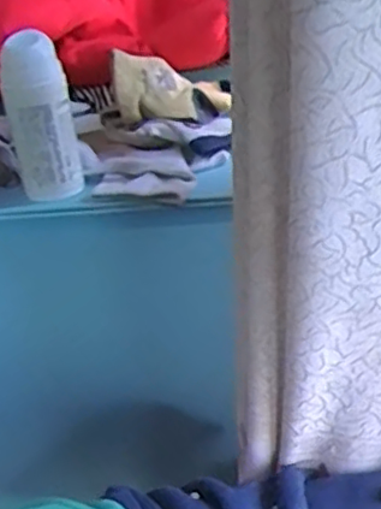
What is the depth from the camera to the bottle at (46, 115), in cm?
55.1
